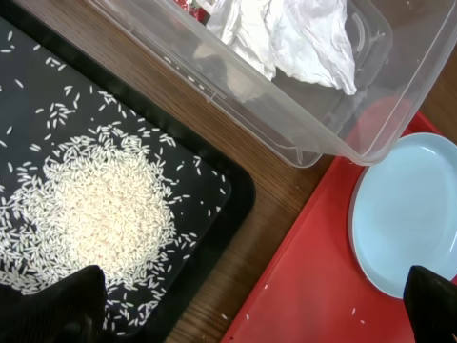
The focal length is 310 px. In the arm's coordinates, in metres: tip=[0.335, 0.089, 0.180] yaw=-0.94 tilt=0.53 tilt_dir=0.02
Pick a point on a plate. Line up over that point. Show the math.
Plate: at (414, 205)
Where the gripper would land: (187, 204)
Gap right in the image ≈ 0.259 m
Gap up in the image ≈ -0.008 m
Image right, in the arm's axes = (cos(yaw), sin(yaw)) = (cos(-0.94), sin(-0.94)) = (0.590, -0.808)
Image up, in the arm's axes = (-sin(yaw), cos(yaw)) = (0.808, 0.590)
Move = gap right * image right + gap up * image up = 0.259 * (0.590, -0.808) + (-0.008) * (0.808, 0.590) = (0.146, -0.214) m
Target = tip + move = (0.335, 0.089) + (0.146, -0.214) = (0.481, -0.125) m
Distance to move = sqrt(0.146^2 + (-0.214)^2) = 0.259 m
Already lined up (within 0.02 m)? 0.259 >= 0.02, so no
